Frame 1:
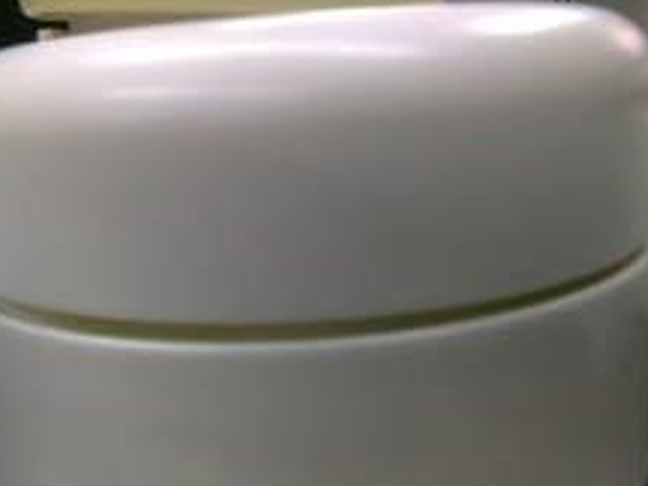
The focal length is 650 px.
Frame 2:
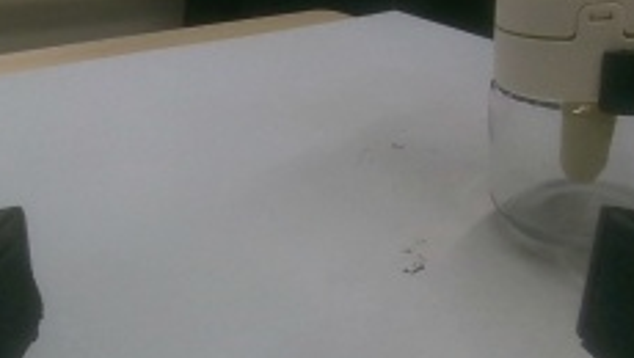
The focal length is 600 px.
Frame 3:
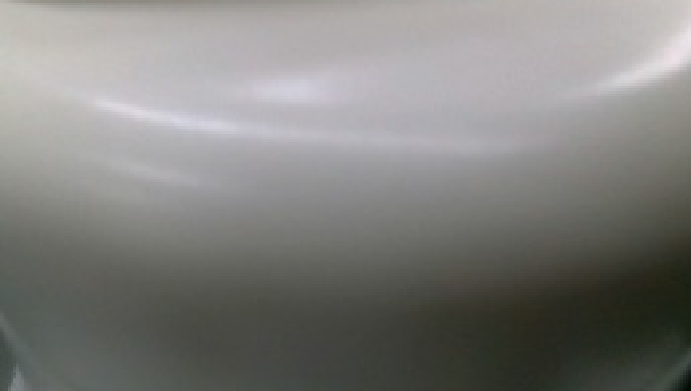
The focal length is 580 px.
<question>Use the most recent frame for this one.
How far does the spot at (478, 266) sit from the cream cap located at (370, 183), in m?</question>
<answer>0.010 m</answer>
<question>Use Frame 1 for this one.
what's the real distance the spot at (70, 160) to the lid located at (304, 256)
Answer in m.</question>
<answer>0.019 m</answer>
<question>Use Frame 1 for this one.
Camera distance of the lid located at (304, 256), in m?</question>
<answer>0.046 m</answer>
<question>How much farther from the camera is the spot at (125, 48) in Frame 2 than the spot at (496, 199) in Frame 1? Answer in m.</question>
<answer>0.498 m</answer>
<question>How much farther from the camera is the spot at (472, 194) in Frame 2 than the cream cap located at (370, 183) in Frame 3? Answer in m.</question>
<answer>0.299 m</answer>
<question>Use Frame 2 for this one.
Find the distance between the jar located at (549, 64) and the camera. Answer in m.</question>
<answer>0.251 m</answer>
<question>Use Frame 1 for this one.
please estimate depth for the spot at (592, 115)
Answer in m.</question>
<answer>0.053 m</answer>
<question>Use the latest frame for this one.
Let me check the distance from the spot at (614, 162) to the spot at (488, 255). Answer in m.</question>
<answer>0.012 m</answer>
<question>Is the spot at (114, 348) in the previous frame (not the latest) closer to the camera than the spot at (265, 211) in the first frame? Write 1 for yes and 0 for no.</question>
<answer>0</answer>
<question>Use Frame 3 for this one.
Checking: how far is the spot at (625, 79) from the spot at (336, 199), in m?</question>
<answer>0.026 m</answer>
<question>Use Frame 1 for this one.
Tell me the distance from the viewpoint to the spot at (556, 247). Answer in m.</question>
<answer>0.053 m</answer>
